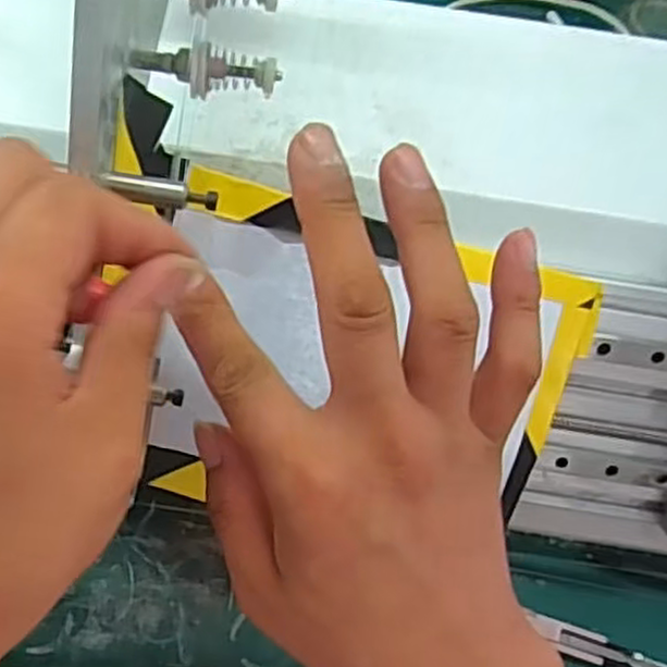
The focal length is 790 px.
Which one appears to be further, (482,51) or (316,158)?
(482,51)

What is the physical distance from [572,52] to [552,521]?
0.809ft

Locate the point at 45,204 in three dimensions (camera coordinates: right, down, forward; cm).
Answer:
(-8.2, -3.5, 22.0)

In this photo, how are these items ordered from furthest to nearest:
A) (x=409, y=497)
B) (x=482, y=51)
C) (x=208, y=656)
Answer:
(x=482, y=51) → (x=208, y=656) → (x=409, y=497)

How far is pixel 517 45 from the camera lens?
441 millimetres

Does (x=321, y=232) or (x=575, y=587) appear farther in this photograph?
(x=575, y=587)

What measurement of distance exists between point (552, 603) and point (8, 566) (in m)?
0.326

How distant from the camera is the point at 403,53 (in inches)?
16.78

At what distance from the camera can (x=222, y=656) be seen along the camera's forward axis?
0.393 metres

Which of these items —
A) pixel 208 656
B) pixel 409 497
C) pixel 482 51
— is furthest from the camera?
pixel 482 51

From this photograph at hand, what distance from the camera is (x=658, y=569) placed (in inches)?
18.08

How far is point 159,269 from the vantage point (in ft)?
0.805

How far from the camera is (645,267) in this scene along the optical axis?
0.413m

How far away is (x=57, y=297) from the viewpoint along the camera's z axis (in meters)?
0.214

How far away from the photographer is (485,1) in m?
0.659

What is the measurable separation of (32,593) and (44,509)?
0.092 feet

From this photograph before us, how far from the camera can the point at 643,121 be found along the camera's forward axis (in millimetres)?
438

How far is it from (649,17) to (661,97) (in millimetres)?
235

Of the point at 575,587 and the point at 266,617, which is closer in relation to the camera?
the point at 266,617

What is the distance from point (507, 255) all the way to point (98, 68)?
0.498 feet

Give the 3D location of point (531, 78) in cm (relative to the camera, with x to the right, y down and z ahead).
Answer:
(9.3, -12.2, 43.4)

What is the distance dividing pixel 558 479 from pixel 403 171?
214 mm

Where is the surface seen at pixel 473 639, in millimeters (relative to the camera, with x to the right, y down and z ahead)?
(48, 108, 273)
